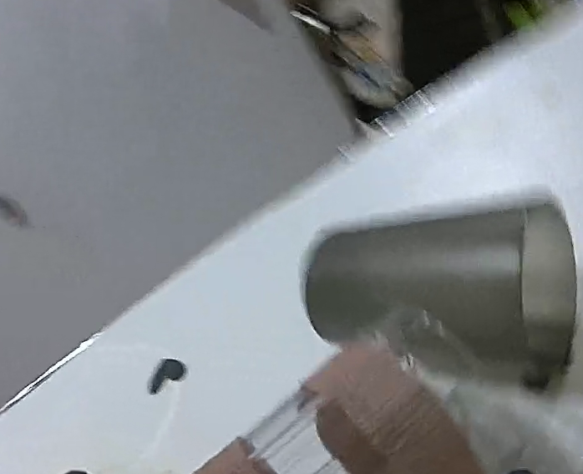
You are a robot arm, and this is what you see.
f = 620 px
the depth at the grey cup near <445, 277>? ~23.3 cm.
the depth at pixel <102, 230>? ~103.1 cm.
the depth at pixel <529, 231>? ~21.9 cm.
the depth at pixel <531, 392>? ~24.6 cm.
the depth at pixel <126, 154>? ~100.1 cm.
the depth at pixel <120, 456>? ~33.2 cm.
